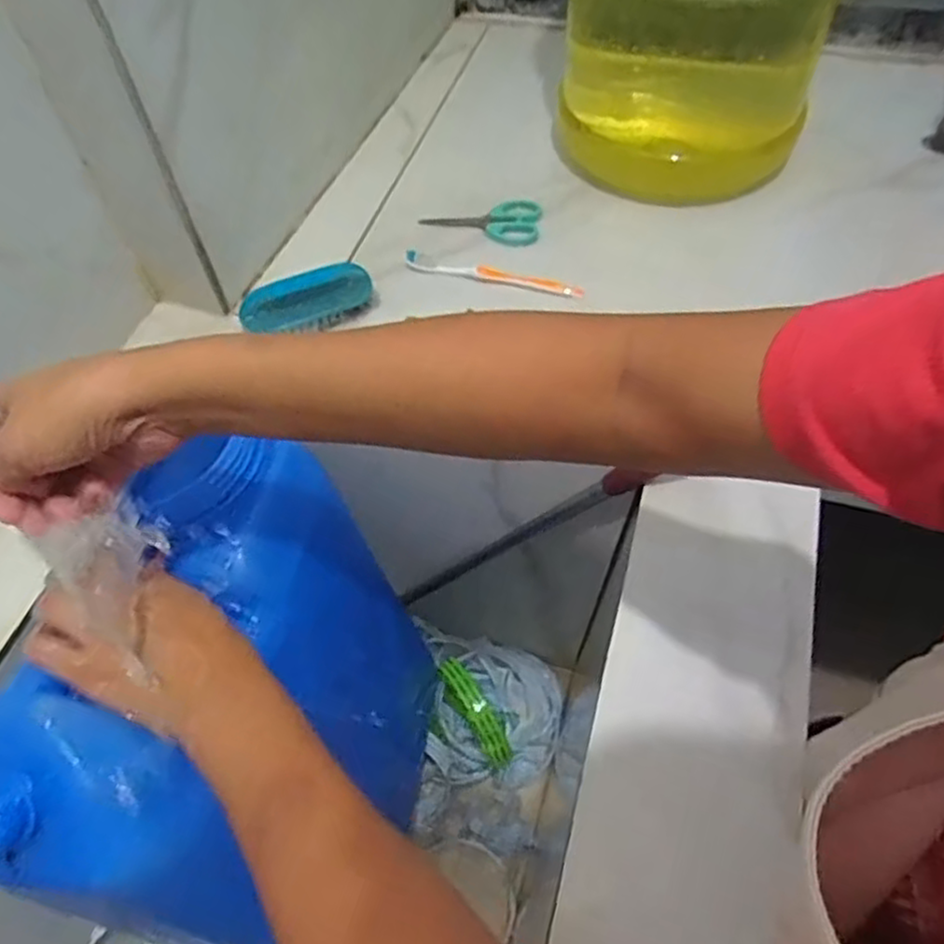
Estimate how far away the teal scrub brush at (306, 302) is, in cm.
66.4
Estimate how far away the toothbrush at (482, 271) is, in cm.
70.1
